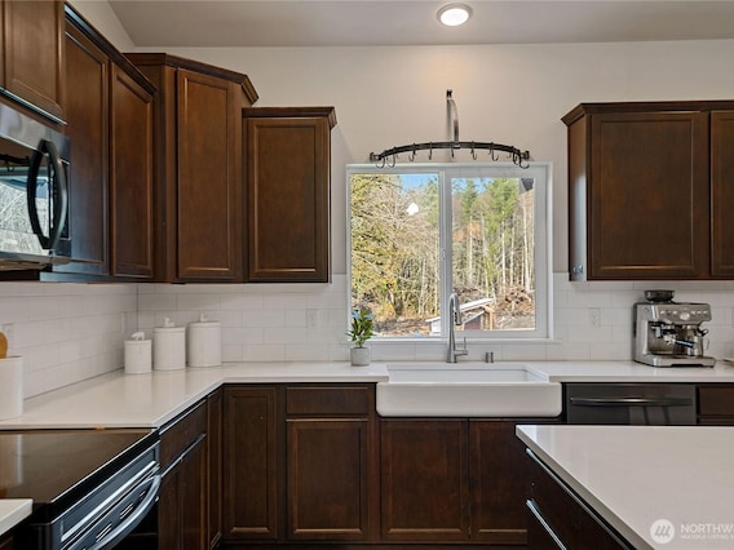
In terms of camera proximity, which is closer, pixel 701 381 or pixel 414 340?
pixel 701 381

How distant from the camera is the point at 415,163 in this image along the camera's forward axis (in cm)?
330

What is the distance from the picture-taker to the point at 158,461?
177 cm

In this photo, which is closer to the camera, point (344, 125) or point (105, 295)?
point (105, 295)

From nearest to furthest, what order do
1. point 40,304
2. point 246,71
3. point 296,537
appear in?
point 40,304, point 296,537, point 246,71

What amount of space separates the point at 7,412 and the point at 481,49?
308 centimetres

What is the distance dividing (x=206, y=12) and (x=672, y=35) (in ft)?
9.03

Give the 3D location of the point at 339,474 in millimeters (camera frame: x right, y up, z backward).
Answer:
(-140, -1001, -2677)

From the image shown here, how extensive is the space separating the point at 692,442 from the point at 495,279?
193cm

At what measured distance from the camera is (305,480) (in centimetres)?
267

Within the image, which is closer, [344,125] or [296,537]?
[296,537]

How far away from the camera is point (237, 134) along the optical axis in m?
2.86

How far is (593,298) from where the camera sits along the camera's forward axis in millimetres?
3293

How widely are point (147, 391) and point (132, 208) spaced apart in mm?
817

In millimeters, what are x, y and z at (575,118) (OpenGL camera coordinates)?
(1213, 914, -3137)

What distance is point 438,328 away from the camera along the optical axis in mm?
3386

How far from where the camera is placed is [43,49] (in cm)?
155

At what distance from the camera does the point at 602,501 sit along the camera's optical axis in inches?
43.7

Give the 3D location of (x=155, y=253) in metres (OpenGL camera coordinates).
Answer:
(-1.05, 0.11, -2.63)

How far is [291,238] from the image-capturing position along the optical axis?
2939 mm

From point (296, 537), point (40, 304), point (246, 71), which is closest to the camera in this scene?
point (40, 304)

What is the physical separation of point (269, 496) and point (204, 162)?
68.2 inches

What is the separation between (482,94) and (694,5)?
120 centimetres
